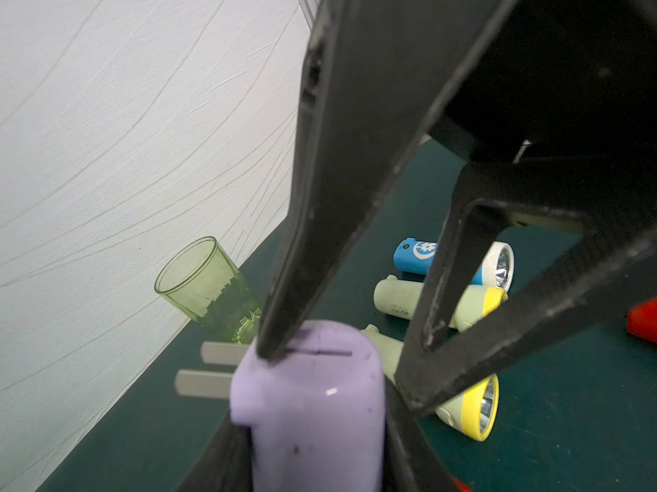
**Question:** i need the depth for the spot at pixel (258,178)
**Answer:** about 57 centimetres

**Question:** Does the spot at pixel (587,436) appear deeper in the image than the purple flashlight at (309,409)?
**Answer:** yes

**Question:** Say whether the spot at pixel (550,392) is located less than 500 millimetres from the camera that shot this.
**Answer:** yes

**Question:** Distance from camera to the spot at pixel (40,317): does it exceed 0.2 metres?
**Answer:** yes

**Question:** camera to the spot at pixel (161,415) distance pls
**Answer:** about 36 centimetres

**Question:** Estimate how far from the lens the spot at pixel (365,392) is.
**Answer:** about 7 centimetres

